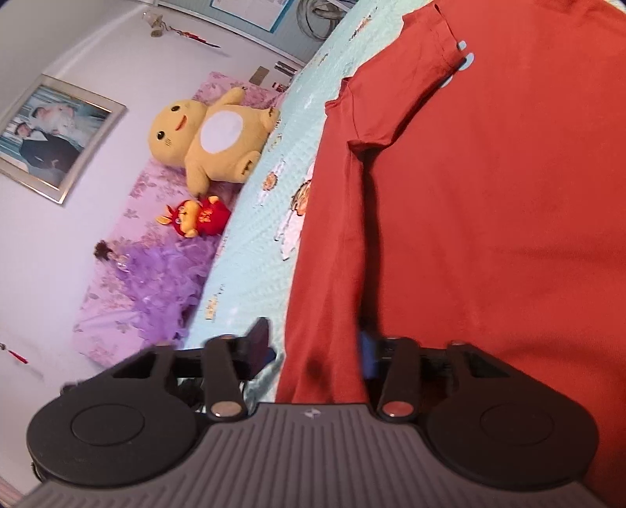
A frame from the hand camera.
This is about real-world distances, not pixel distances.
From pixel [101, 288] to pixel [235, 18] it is 223.5 cm.
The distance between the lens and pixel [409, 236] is 14.2 cm.
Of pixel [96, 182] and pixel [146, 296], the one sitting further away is pixel [96, 182].
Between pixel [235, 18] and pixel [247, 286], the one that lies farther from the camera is pixel [235, 18].
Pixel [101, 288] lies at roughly 105.0 cm from the camera.
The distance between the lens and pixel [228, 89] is 151.9 cm.
